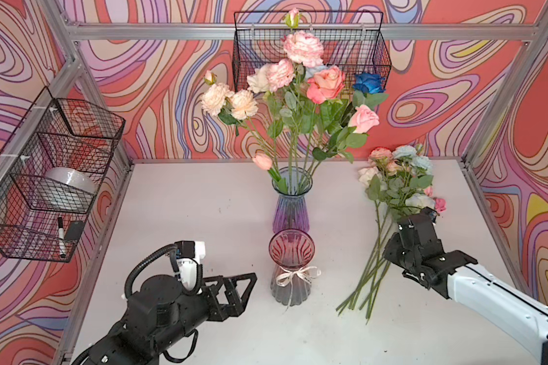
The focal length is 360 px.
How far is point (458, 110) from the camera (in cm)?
115.9
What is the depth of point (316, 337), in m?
0.858
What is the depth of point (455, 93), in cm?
110.2
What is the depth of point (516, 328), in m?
0.498
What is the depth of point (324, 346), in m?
0.851
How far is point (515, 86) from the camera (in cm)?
104.0
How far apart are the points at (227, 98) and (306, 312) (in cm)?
54.7
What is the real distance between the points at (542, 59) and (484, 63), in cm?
13.6
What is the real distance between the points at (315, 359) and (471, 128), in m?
0.904
